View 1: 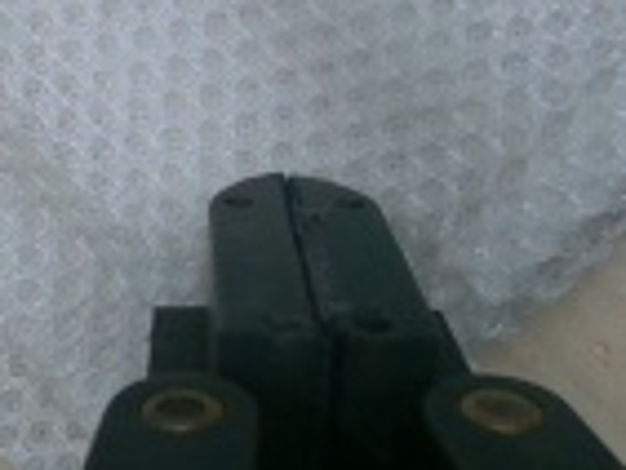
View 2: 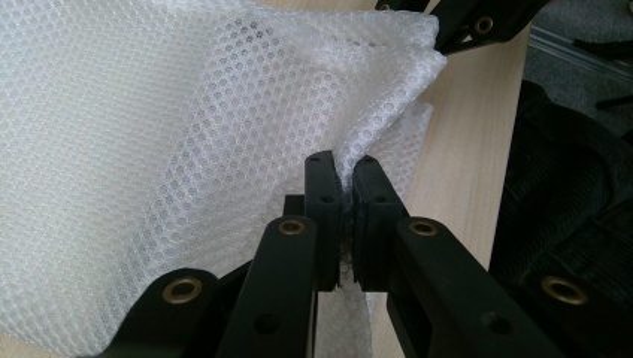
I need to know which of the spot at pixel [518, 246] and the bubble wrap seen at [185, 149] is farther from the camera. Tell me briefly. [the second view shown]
That's the spot at pixel [518, 246].
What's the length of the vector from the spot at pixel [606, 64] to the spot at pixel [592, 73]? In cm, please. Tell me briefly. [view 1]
Looks like 0.3 centimetres.
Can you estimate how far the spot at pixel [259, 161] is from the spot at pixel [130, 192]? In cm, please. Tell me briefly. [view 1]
Close to 1.3 centimetres.
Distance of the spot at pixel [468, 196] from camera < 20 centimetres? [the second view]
yes
